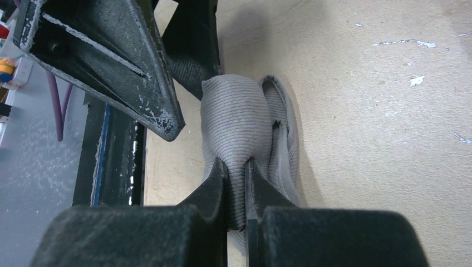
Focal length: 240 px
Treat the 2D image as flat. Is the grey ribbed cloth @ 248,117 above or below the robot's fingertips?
Above
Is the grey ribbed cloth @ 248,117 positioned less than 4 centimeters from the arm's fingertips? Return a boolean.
True
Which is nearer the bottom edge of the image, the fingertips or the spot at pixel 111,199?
The spot at pixel 111,199
